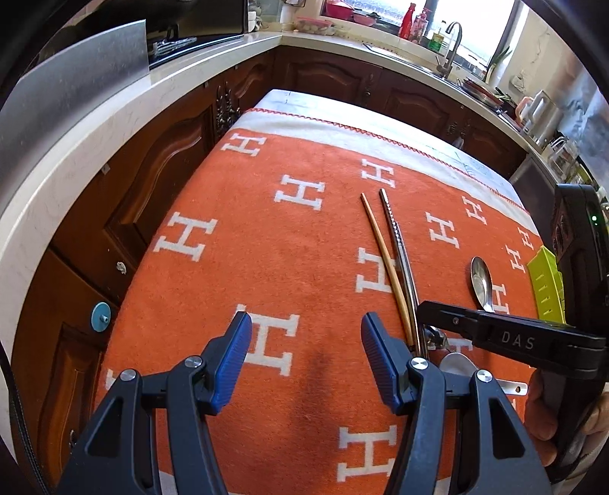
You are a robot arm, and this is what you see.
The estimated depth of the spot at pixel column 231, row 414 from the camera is 12 centimeters.
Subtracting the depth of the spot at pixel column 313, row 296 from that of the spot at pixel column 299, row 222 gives 3 centimeters.
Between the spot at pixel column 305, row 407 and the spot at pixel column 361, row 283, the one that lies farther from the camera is the spot at pixel column 361, row 283.
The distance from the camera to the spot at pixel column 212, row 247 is 18 centimeters.
